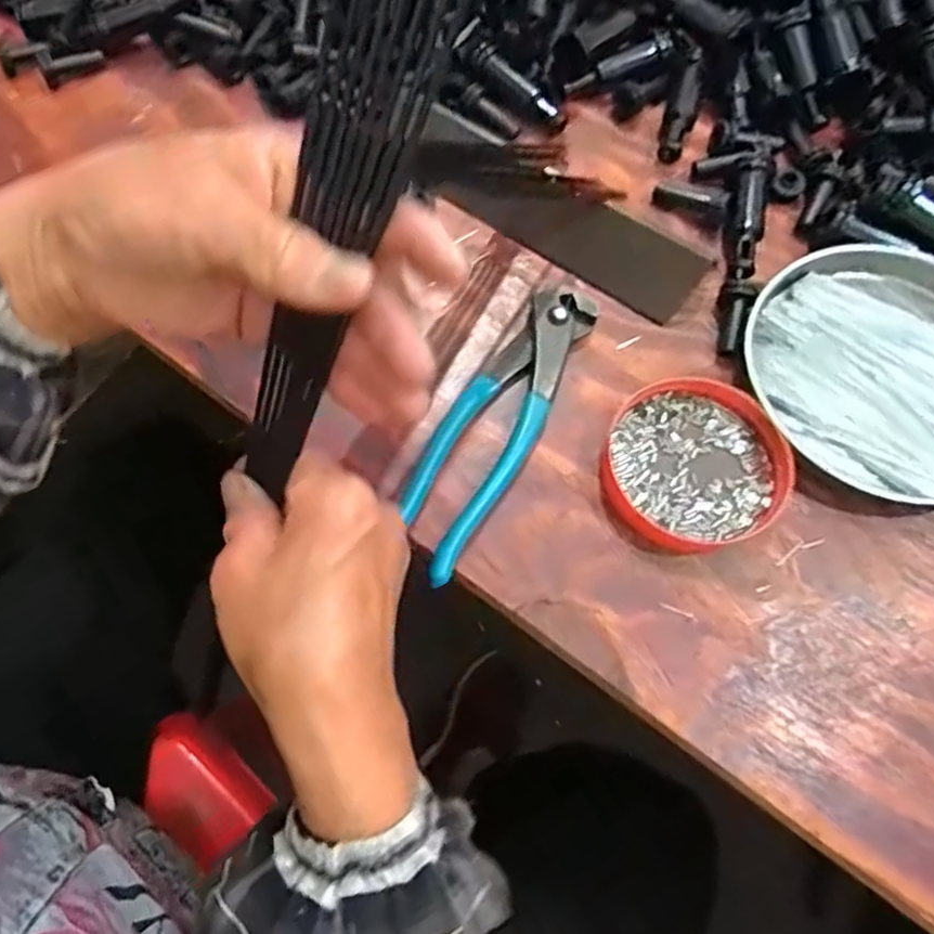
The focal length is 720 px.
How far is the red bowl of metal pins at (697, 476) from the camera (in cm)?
33.7
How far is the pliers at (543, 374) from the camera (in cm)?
34.8
